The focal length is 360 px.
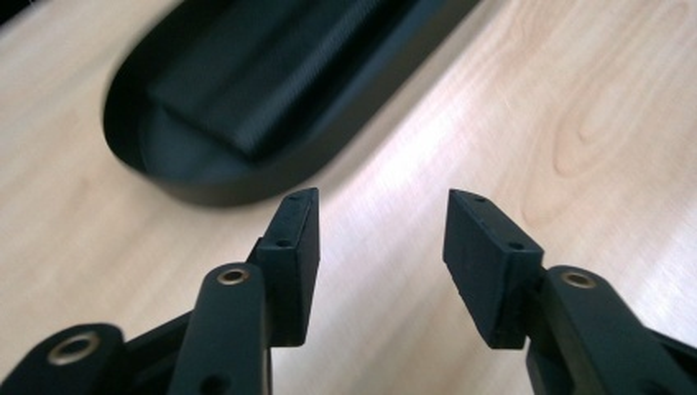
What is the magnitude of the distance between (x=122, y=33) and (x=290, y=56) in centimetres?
17.8

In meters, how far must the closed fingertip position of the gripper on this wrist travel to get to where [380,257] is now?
0.05

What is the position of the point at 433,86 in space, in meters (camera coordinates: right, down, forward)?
(0.047, -0.062, 0.199)

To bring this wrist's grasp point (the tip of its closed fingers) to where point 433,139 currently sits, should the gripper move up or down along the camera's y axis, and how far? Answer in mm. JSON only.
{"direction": "up", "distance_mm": 38}

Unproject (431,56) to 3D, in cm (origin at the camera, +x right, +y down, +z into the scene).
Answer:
(4.8, -8.3, 20.8)

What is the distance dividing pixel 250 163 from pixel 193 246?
0.05 metres

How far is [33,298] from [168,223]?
0.264 feet

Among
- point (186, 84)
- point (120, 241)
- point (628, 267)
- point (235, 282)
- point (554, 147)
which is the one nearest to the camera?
point (235, 282)

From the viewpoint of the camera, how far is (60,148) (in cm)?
23.8

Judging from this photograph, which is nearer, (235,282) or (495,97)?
(235,282)

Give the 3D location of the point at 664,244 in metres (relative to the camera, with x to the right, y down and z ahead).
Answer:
(0.125, 0.018, 0.140)

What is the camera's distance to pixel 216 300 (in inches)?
2.48

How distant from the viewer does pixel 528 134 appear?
0.570 feet

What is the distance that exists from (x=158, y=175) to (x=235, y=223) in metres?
0.07

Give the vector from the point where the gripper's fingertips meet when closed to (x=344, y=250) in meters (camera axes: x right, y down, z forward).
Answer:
(-0.012, 0.017, 0.053)

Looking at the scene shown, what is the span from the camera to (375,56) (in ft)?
0.70

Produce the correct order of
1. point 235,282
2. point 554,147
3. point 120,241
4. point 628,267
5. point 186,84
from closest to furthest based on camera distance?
point 235,282 → point 628,267 → point 554,147 → point 120,241 → point 186,84

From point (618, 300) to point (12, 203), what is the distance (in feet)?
1.00

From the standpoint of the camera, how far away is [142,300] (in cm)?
17.5

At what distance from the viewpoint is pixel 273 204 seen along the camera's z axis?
185 mm

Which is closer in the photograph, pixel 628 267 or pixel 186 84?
pixel 628 267

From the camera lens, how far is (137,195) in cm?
20.7

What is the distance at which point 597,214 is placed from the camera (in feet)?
0.49

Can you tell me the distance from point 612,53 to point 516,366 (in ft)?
0.54

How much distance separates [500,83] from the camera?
191 millimetres

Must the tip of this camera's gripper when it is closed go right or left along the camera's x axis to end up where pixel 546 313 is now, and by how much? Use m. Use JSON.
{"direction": "right", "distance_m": 0.028}
